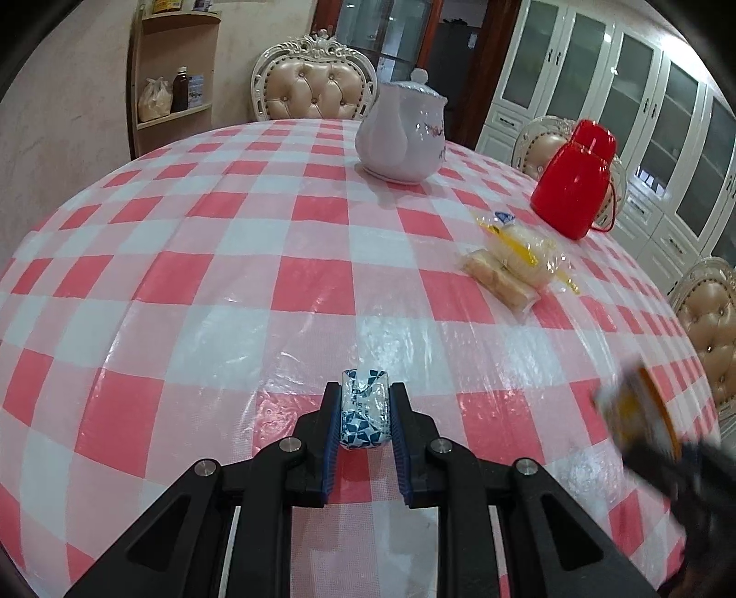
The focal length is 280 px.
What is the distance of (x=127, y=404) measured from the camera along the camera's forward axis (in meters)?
0.109

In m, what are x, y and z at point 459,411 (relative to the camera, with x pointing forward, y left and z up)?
(0.149, -0.055, -0.054)

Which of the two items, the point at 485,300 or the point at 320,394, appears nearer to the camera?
the point at 320,394

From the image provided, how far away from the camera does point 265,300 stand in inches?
6.96

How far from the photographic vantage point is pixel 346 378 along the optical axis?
0.403 feet

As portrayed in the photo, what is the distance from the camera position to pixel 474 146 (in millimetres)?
1818

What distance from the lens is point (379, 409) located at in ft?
0.368

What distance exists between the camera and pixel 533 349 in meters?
0.194

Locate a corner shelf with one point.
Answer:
(175, 69)

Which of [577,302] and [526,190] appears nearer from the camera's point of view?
[577,302]

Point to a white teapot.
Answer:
(400, 138)

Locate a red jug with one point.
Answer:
(575, 184)

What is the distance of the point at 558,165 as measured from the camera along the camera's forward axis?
36.8cm

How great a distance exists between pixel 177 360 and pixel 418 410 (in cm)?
13.8

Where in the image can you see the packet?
[643, 414]

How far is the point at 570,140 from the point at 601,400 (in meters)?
0.462

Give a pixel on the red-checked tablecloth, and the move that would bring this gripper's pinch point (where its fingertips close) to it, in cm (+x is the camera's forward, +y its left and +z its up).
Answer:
(230, 285), offset (4.9, 9.1, 5.7)

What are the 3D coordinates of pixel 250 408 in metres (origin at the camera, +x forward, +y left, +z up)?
(0.129, 0.056, -0.045)

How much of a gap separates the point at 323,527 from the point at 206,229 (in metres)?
0.242

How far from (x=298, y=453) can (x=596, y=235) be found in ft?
2.549

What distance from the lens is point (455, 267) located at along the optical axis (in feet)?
0.800

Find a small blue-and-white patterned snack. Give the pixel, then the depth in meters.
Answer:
(363,411), 0.111 meters

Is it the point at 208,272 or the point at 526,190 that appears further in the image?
the point at 526,190
